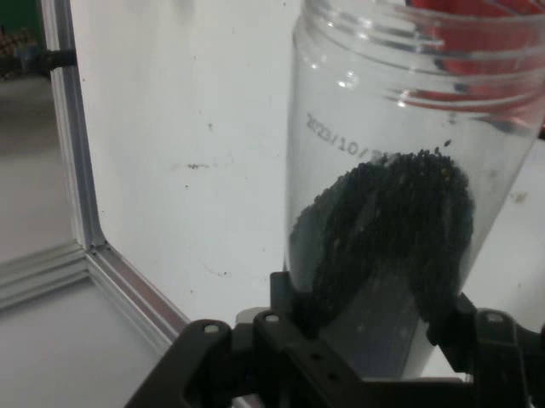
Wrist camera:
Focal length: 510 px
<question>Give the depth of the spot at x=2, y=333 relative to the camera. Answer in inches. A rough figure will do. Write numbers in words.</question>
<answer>Thirty-four inches.</answer>
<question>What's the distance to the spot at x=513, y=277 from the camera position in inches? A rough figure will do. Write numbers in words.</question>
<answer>Eleven inches.</answer>
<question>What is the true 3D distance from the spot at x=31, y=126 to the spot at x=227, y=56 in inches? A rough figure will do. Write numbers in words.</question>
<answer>Sixty-one inches.</answer>
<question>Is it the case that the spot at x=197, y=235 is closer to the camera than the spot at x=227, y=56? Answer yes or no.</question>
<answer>No.</answer>
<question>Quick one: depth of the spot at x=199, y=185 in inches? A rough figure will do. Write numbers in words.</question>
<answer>Twenty-one inches.</answer>
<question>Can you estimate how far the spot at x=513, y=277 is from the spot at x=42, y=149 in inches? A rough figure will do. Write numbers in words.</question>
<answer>Sixty-two inches.</answer>
